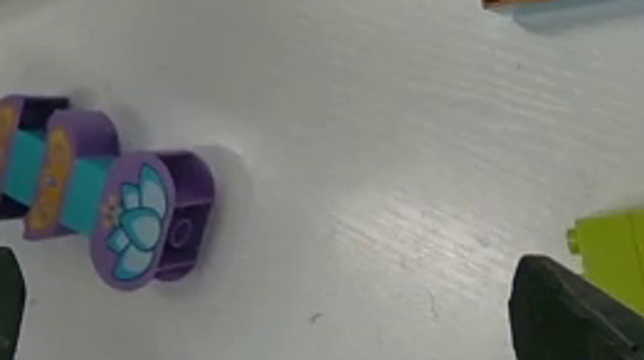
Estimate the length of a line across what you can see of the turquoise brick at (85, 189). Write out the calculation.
Actual size ≈ 3.4 cm
Endpoints: (74, 229), (94, 158)
Size in the image = √((94 - 74)² + (229 - 158)²) = 74 px
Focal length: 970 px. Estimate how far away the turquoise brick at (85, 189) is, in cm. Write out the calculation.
Distance = focal length × actual size / size in the image = 970 × 3.4 / 74 = 44.6 cm
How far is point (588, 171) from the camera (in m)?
0.356
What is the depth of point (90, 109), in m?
0.470
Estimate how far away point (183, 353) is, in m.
0.449
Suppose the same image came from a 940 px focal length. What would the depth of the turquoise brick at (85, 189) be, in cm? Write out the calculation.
Distance = focal length × actual size / size in the image = 940 × 3.4 / 74 = 43.2 cm
